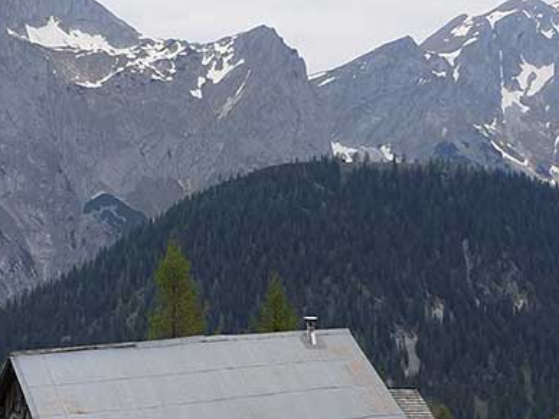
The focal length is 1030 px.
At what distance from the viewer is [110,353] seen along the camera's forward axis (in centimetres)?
3917

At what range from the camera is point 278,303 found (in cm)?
6792

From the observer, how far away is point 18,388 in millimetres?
38706

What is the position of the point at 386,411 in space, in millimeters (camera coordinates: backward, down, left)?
(-38178, 7531, -4006)

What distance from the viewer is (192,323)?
6715 centimetres

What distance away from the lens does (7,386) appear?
3991 centimetres

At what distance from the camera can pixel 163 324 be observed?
6721 cm

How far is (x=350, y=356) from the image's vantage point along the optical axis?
135ft

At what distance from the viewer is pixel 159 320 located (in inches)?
2686

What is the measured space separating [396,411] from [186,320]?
30.4 metres

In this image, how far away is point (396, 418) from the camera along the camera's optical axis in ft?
124

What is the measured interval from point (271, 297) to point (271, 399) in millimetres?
30897

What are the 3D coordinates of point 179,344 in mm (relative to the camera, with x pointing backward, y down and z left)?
(-40130, 5284, 3886)

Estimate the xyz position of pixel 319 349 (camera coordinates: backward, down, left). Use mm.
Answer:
(-41208, 5622, -1598)
